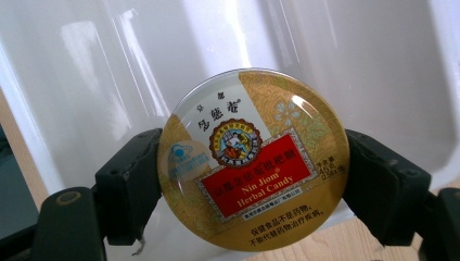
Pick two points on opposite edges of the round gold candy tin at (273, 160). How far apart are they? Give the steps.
Actual size: about 6.1 cm
Edge pixels: (158, 160), (348, 160)
Apparent size = 348 - 158 = 190 px
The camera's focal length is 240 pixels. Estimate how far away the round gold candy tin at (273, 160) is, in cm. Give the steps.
Distance from the camera = focal length * actual size / apparent size = 240 * 6.1 / 190 = 7.7 cm
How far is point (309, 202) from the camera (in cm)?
7.8
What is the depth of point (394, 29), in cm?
22.3
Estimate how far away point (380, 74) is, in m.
0.227
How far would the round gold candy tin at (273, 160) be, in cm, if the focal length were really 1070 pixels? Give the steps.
Distance from the camera = focal length * actual size / apparent size = 1070 * 6.1 / 190 = 34.4 cm
